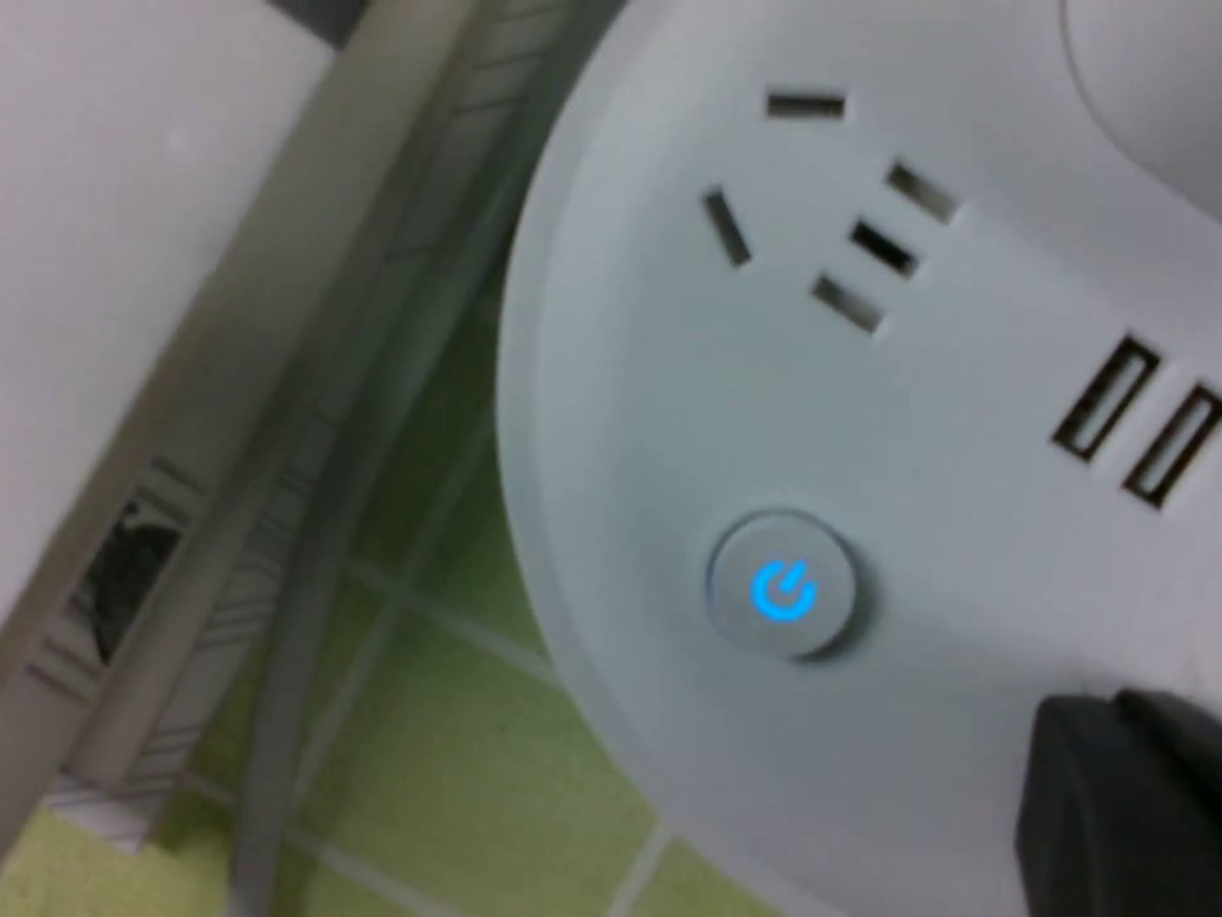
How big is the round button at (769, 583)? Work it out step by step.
Actual size ≈ 1.5 cm
Endpoints: (708, 583), (854, 583)
Size in the image = 854 − 708 = 146 px
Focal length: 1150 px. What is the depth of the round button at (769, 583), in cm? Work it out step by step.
Distance from the camera = focal length × actual size / size in the image = 1150 × 1.5 / 146 = 11.8 cm
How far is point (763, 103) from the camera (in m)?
0.12
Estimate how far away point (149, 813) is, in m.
0.16
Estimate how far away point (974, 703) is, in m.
0.12
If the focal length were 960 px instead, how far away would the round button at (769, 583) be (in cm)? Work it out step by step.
Distance from the camera = focal length × actual size / size in the image = 960 × 1.5 / 146 = 9.9 cm
